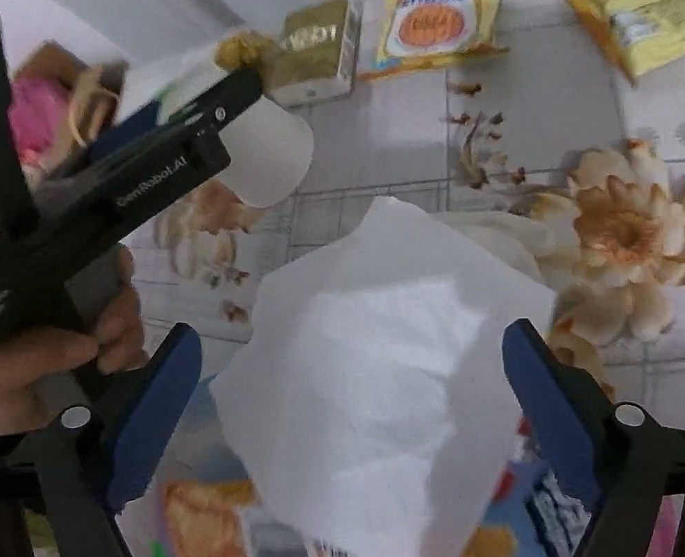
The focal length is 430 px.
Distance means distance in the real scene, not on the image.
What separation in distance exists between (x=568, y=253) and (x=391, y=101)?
0.12 m

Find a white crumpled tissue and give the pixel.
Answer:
(383, 378)

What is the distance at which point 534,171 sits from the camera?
163 millimetres

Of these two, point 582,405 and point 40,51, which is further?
point 40,51

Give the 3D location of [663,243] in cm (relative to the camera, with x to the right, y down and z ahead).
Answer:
(12.5, -0.9, 13.2)

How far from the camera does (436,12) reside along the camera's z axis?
0.20 meters

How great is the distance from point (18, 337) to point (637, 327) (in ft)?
0.76

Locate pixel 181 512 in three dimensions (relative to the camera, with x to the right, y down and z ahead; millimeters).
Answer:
(-94, 141, 212)

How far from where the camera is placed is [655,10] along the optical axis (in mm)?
140

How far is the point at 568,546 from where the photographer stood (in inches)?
4.96

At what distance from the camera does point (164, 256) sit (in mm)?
257

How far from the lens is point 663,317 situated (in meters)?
0.13

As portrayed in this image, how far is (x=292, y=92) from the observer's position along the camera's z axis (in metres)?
0.23

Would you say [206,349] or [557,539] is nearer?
[557,539]

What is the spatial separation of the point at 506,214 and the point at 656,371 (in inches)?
3.54

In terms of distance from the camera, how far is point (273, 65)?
24.8 cm

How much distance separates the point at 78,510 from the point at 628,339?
170 millimetres

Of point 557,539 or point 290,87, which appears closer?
point 557,539
